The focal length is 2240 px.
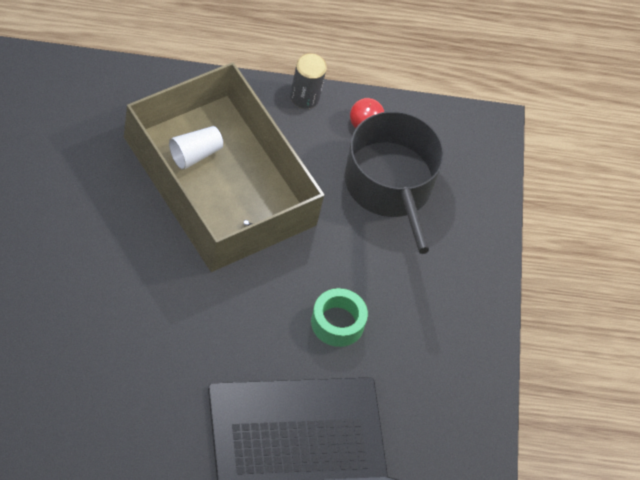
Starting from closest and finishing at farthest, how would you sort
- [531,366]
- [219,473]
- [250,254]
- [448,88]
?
[219,473], [250,254], [531,366], [448,88]

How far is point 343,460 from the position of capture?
14.646 feet

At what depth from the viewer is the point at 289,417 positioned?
450.0 cm

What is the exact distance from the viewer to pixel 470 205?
15.898 ft

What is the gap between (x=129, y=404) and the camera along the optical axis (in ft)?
14.702

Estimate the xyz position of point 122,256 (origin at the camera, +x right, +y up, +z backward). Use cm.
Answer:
(-41.1, -3.4, -466.1)

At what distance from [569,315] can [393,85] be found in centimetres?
78.6

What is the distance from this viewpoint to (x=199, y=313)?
461.3 cm

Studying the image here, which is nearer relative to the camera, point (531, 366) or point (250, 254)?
point (250, 254)

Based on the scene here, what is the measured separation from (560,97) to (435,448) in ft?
5.341

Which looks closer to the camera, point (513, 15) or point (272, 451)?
point (272, 451)

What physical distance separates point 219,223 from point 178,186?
0.480 feet

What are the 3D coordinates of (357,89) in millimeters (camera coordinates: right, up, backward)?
(83, 334, -4970)

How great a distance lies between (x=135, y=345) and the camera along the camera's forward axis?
14.940ft

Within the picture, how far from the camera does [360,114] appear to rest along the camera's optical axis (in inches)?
191.28

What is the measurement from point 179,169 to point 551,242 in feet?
4.048

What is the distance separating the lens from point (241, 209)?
15.611ft
